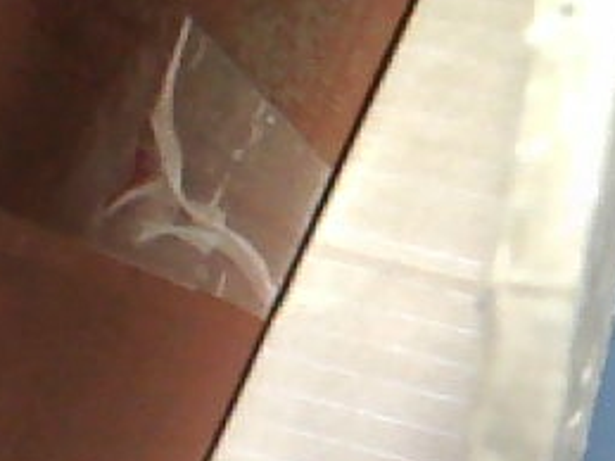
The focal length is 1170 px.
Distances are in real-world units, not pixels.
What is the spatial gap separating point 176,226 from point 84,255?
31 millimetres

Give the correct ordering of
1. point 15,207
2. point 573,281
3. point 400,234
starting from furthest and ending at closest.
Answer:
point 400,234, point 15,207, point 573,281

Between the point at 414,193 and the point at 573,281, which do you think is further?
the point at 414,193

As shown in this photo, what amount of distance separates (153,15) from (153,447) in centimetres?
9.8

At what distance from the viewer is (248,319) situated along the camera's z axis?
0.914 feet

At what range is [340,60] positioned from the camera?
284 mm

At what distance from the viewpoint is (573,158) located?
0.092 metres

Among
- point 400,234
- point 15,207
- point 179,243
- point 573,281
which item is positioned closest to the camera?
point 573,281

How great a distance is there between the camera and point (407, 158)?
310 millimetres

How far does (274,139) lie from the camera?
26.5 cm

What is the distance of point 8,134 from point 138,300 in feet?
0.196

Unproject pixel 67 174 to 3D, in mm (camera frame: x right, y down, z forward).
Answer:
(-38, -9, 199)

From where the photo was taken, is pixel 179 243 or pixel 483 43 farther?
pixel 483 43

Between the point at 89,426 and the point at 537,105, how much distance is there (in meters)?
0.162

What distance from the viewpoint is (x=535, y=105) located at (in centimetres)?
9.3

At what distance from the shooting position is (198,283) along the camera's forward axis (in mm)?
255

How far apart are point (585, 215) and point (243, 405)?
0.205 metres

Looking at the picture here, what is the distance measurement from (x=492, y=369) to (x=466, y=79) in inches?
9.27

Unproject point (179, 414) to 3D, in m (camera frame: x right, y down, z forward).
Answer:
(-0.028, 0.040, 0.262)

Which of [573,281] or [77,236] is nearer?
[573,281]

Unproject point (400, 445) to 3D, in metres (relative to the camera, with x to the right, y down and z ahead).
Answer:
(0.023, 0.053, 0.290)

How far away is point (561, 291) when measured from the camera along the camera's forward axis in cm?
9.1

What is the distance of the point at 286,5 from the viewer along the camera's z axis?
0.252m
